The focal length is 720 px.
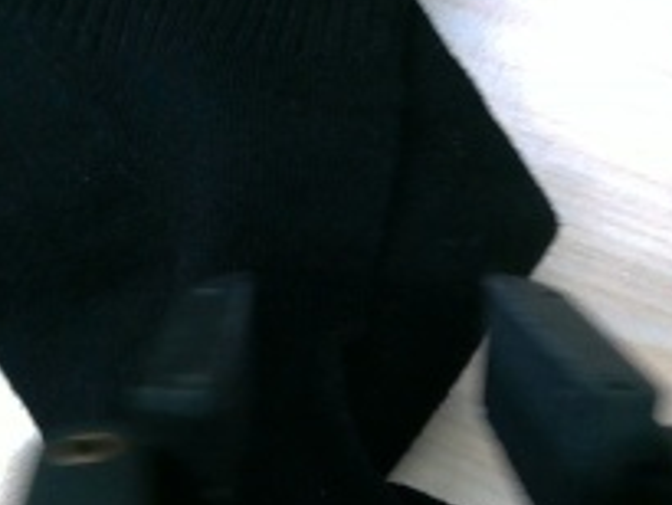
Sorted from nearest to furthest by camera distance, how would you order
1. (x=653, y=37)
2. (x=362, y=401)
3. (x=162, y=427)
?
1. (x=162, y=427)
2. (x=362, y=401)
3. (x=653, y=37)

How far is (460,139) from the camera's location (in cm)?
13.5

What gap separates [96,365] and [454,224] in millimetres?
71

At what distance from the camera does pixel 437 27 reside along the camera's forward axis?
5.83 inches

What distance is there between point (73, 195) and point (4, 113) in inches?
0.82

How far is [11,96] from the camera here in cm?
13.5

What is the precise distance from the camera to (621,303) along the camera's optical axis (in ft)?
0.47

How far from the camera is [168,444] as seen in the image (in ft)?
0.22

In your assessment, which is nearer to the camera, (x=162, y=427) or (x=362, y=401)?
(x=162, y=427)

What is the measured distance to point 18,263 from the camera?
0.436ft

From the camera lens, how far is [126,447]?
0.07 m

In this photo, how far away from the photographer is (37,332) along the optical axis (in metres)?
0.13

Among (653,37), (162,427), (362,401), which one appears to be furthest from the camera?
(653,37)

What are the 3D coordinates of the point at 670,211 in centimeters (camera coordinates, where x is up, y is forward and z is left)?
(0.8, 14.6, -6.7)

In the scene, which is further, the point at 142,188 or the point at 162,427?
the point at 142,188

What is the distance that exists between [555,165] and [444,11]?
39mm

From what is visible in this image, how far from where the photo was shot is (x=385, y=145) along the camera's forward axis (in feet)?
0.43

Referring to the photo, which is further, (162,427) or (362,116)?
(362,116)

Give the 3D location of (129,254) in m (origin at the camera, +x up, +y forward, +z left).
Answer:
(0.000, 0.136, 0.040)

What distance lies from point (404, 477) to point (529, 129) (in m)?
0.07

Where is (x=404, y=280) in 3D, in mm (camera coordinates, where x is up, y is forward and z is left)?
(-5, 131, -12)

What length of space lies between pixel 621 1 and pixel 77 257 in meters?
0.12

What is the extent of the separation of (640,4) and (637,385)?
4.17 inches
